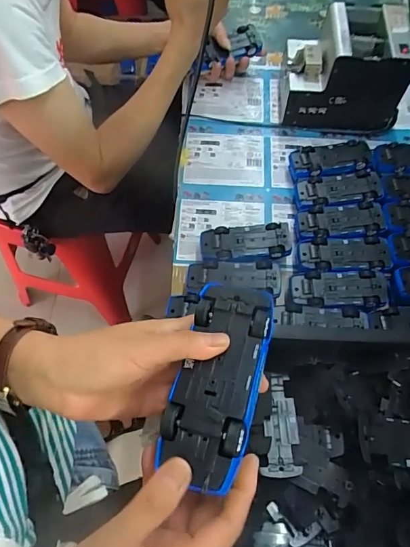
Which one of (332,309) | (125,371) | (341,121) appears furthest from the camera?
(341,121)

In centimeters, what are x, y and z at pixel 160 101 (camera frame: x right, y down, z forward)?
(-7.3, -28.6, 70.8)

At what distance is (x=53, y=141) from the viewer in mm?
636

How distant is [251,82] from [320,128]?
177mm

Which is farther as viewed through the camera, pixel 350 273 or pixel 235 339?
pixel 350 273

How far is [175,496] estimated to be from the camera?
23.0 centimetres

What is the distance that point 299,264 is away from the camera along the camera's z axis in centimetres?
61.7

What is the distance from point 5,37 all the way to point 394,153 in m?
0.59

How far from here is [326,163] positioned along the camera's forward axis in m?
0.69

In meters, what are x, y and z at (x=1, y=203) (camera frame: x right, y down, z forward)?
(-0.383, -0.131, 0.803)

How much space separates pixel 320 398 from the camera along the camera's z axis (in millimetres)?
494

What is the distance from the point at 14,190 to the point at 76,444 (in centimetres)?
57.4

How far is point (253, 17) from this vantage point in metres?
0.94

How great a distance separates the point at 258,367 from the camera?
0.894ft

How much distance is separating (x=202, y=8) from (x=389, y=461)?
2.111 ft

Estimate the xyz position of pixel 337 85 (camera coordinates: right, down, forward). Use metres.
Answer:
(0.218, -0.310, 0.701)

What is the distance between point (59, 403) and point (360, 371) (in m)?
0.37

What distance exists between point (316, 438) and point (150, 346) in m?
0.31

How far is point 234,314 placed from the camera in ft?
0.95

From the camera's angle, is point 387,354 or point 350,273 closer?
point 387,354

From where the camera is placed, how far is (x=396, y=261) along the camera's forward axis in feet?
2.00

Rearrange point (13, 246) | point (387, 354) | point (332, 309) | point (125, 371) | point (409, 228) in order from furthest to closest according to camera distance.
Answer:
point (13, 246) > point (409, 228) > point (332, 309) > point (387, 354) > point (125, 371)
